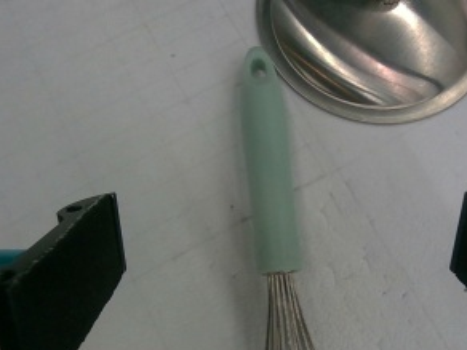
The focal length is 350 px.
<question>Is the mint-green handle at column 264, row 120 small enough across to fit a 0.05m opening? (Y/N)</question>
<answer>Y</answer>
